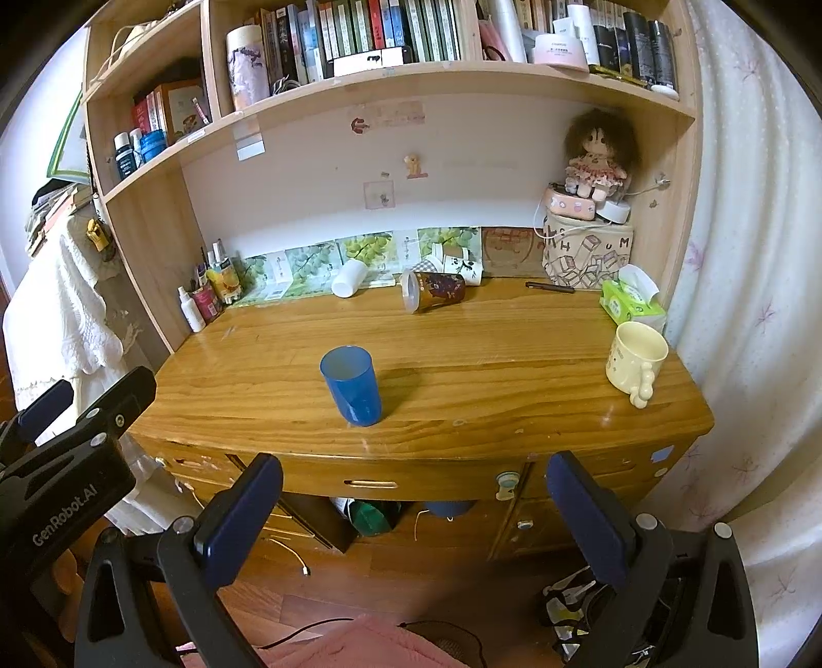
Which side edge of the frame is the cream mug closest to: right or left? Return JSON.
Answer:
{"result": "right"}
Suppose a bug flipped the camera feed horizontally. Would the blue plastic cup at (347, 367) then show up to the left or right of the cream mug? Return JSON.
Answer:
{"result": "right"}
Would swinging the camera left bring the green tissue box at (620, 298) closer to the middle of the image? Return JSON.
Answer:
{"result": "no"}
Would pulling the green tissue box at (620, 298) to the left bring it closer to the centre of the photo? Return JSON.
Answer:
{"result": "yes"}
